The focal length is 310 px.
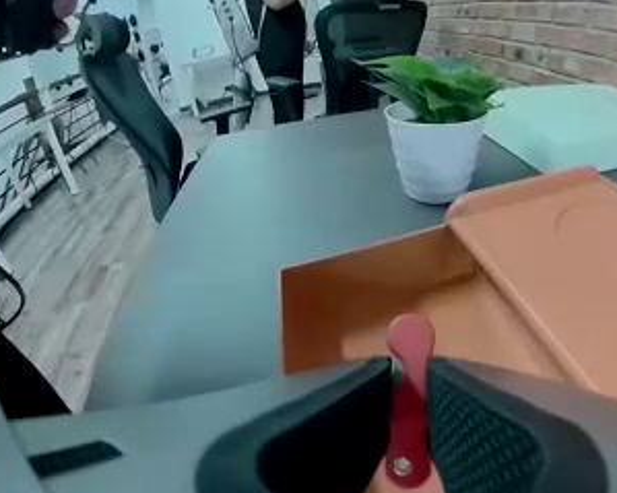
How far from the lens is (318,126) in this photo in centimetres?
60.5

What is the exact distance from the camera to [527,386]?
0.226 ft

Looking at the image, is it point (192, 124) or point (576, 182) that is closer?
point (576, 182)

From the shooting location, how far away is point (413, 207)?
0.331 m

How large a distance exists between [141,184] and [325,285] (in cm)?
292.0

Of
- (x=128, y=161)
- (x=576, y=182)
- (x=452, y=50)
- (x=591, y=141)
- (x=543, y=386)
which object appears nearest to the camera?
(x=543, y=386)

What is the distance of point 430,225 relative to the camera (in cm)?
30.1

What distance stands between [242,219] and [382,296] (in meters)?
0.217

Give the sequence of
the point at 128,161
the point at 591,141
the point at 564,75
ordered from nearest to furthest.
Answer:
the point at 591,141
the point at 564,75
the point at 128,161

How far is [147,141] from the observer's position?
3.250 ft

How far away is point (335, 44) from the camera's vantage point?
0.969m

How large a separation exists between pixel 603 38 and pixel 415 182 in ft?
1.900

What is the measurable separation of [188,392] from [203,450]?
193 millimetres

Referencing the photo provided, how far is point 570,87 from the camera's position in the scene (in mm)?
409

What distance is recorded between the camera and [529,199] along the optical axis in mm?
181

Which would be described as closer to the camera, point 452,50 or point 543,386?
point 543,386

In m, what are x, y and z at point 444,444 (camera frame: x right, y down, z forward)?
(0.039, 0.066, 0.087)

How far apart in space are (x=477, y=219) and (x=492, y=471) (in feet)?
0.523

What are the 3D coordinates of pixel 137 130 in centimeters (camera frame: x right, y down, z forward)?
(-56.7, -34.7, 95.9)

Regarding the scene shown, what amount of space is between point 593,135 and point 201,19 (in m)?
5.139

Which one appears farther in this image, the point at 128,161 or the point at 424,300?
the point at 128,161

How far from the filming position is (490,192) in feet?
0.598

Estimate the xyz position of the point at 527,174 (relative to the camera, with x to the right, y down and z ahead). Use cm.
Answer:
(28.0, -9.0, 32.8)
